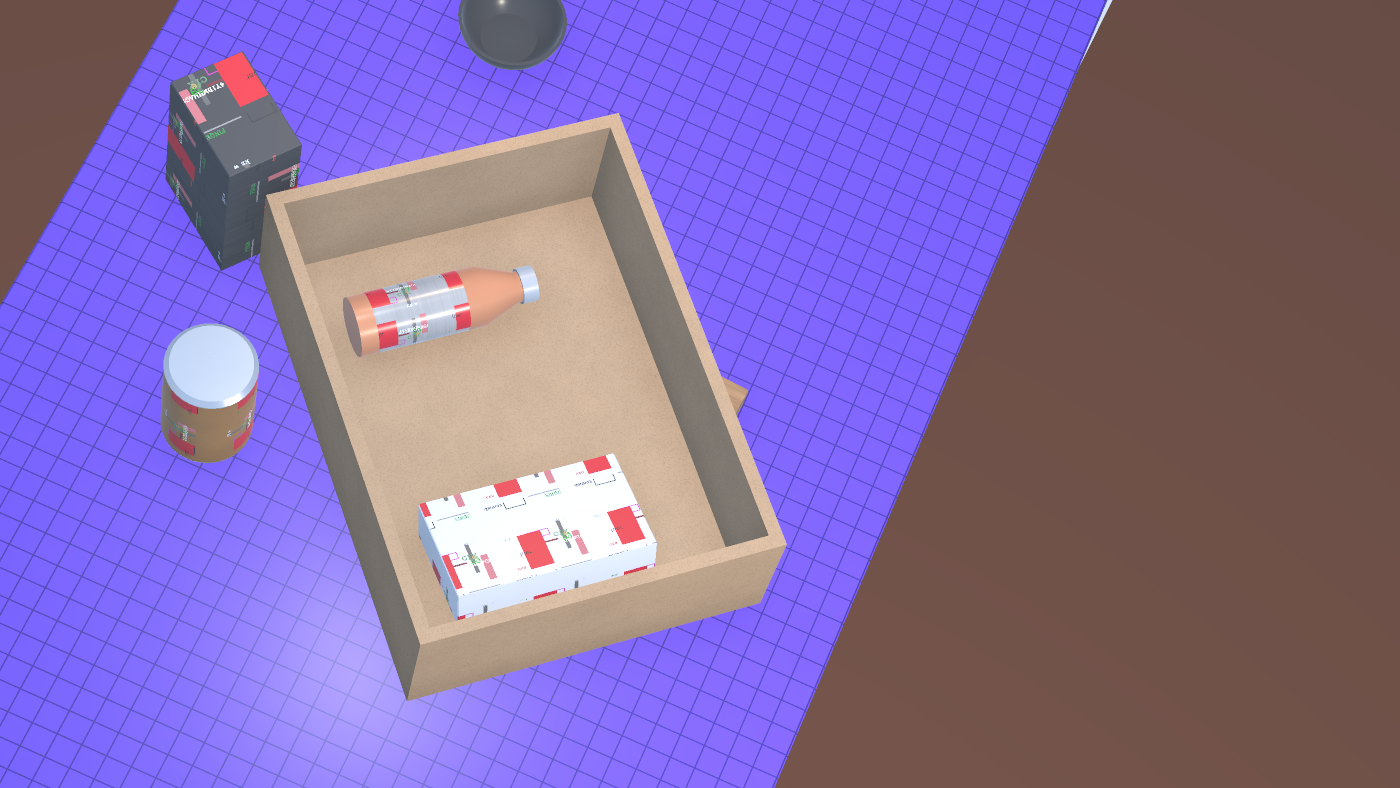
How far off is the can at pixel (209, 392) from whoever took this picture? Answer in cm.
273 cm, roughly.
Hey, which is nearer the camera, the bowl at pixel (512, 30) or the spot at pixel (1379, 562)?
The bowl at pixel (512, 30) is in front.
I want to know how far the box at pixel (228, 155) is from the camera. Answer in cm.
276 cm.
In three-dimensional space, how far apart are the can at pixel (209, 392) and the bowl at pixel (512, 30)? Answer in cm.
Straight line: 49 cm.
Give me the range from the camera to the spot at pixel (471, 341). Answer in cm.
That's 290 cm.
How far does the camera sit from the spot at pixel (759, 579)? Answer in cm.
Looks like 279 cm.
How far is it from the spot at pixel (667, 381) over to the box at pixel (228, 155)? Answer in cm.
41 cm
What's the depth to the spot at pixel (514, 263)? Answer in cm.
294 cm from the camera.
